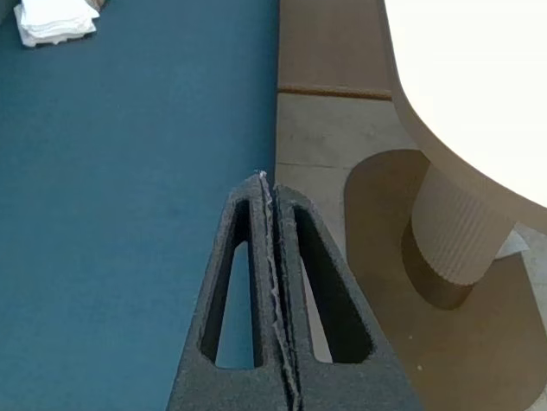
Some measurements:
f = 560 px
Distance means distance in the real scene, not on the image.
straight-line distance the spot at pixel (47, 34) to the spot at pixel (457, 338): 0.97 meters
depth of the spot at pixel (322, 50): 1.69 meters
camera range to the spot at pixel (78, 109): 0.87 meters
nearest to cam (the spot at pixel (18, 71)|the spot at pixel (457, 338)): The spot at pixel (18, 71)
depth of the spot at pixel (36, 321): 0.60 meters
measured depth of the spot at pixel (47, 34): 0.99 meters
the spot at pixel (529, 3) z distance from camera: 0.55 meters
